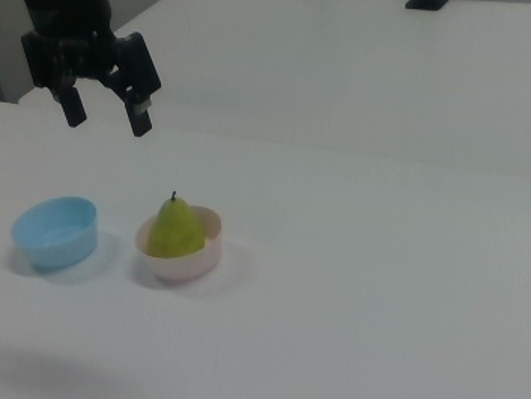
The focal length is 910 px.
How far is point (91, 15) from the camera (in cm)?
85.2
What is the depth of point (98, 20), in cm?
85.9
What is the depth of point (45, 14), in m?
0.843
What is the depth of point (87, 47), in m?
0.876
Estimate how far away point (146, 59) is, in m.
0.872
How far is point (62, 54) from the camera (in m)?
0.889
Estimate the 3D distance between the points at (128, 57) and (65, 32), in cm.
6.3
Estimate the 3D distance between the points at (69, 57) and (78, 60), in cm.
1.9
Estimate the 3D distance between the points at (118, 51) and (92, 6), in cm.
4.8
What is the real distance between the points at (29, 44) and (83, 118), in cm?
9.7
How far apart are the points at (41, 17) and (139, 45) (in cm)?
9.2
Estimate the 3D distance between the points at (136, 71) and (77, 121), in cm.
13.4
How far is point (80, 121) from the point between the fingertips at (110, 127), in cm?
4.3
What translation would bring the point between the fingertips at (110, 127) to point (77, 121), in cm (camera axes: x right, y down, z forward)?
-3.9, -0.8, 1.9
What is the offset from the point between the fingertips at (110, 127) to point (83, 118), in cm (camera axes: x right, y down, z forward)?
-3.4, -1.1, 2.5
